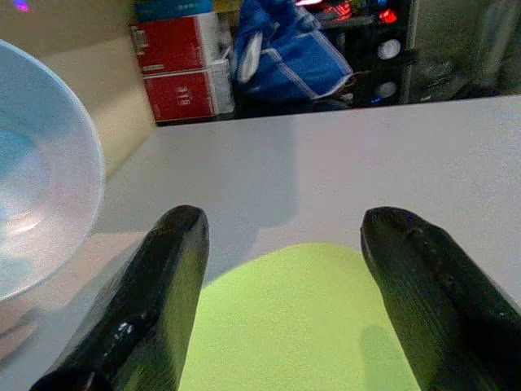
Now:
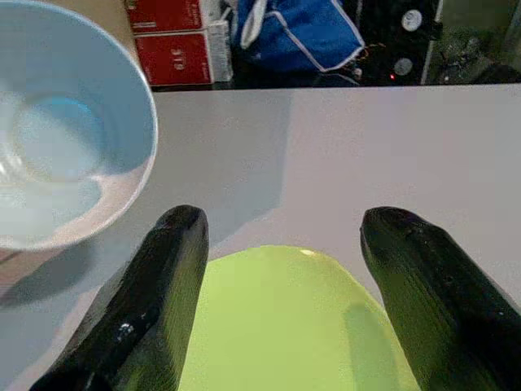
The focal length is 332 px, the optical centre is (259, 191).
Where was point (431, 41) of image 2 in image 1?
[411, 66]
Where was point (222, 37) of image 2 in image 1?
[224, 74]
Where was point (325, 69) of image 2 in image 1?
[318, 96]
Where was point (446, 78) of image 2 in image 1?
[427, 97]
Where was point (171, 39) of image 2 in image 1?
[177, 78]
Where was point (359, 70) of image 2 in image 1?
[350, 94]
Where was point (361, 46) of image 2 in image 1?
[350, 73]
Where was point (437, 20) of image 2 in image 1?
[413, 47]
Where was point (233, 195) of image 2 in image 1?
[251, 208]
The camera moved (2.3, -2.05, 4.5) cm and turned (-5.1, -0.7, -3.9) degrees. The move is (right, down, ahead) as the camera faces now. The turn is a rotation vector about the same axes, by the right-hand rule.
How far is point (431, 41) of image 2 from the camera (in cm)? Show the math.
Same point in image 1: (411, 66)
Lens distortion: small
Corrected for the turn = (411, 66) rotated by (5.1, 0.7, 3.9) degrees = (431, 42)
Disparity in y = 42 − 41 = 1 px, too small to triangulate
Estimated depth ≈ 83.2 cm
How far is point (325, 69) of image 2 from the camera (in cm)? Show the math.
Same point in image 1: (318, 96)
Lens distortion: small
Corrected for the turn = (318, 96) rotated by (5.1, 0.7, 3.9) degrees = (332, 67)
Disparity in x = 332 − 325 = 7 px, too small to triangulate
Estimated depth ≈ 70.6 cm
